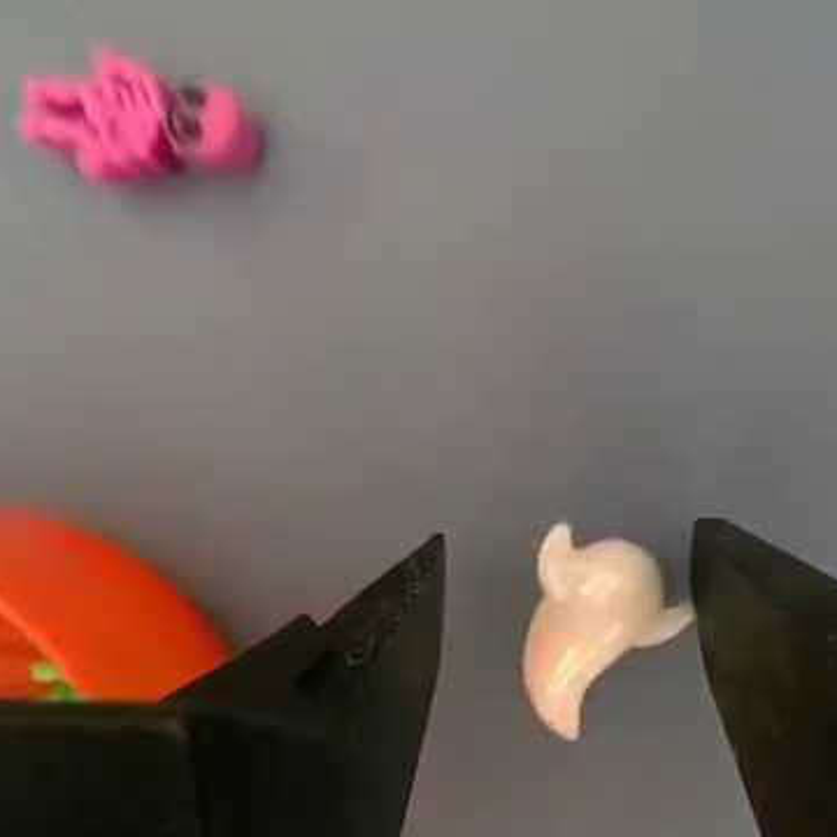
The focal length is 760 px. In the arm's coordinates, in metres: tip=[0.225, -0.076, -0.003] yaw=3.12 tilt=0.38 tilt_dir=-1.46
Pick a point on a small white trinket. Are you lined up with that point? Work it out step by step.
Small white trinket: pixel (582, 628)
Going straight down, the gripper lands at: (550, 557)
Gap right in the picture ~ 0.004 m
Gap up in the picture ~ -0.010 m
Picture right, in the arm's axes = (cos(yaw), sin(yaw)) = (cos(3.12), sin(3.12)) = (-1.000, 0.022)
Picture up, in the arm's axes = (-sin(yaw), cos(yaw)) = (-0.022, -1.000)
Move = gap right * picture right + gap up * picture up = 0.004 * (-1.000, 0.022) + (-0.010) * (-0.022, -1.000) = (-0.004, 0.010) m
Target = tip + move = (0.225, -0.076) + (-0.004, 0.010) = (0.221, -0.066) m
Length of the move = sqrt((-0.004)**2 + 0.010**2) = 0.011 m
Lined up (within 0.02 m)? 0.011 < 0.02, so yes
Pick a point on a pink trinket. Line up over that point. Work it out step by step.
Pink trinket: pixel (140, 124)
Going straight down, the gripper lands at: (550, 557)
Gap right in the picture ~ -0.060 m
Gap up in the picture ~ 0.065 m
Picture right, in the arm's axes = (cos(yaw), sin(yaw)) = (cos(3.12), sin(3.12)) = (-1.000, 0.022)
Picture up, in the arm's axes = (-sin(yaw), cos(yaw)) = (-0.022, -1.000)
Move = gap right * picture right + gap up * picture up = -0.060 * (-1.000, 0.022) + 0.065 * (-0.022, -1.000) = (0.059, -0.066) m
Target = tip + move = (0.225, -0.076) + (0.059, -0.066) = (0.284, -0.142) m
Length of the move = sqrt(0.059**2 + (-0.066)**2) = 0.089 m
Lined up before the move (within 0.02 m)? 0.089 >= 0.02, so no
